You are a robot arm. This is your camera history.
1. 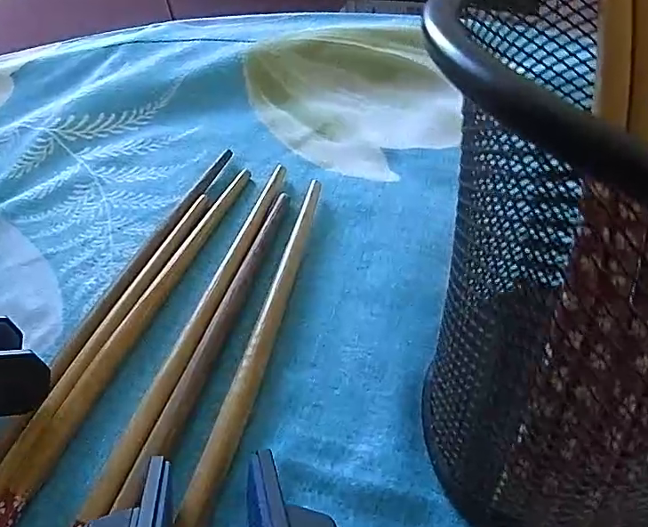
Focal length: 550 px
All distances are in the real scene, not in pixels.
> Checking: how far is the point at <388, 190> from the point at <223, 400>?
9.8 centimetres
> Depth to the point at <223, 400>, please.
13.7 centimetres
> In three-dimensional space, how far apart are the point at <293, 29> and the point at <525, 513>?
25.6 centimetres
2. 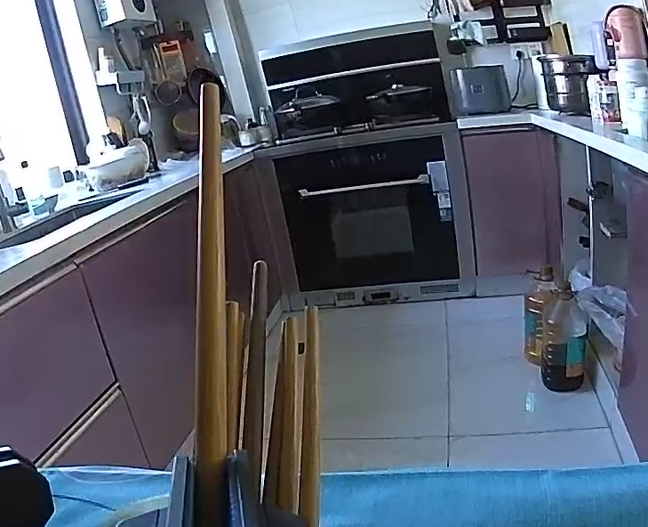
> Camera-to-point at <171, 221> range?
159.2 centimetres
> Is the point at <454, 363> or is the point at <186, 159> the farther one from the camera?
The point at <186, 159>
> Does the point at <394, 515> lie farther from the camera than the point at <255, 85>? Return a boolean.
False
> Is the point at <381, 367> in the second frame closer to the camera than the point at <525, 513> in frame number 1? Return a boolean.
False
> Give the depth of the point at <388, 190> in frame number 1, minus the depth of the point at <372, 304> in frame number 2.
-230.5 centimetres
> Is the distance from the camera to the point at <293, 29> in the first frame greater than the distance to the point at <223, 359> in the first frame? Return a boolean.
True
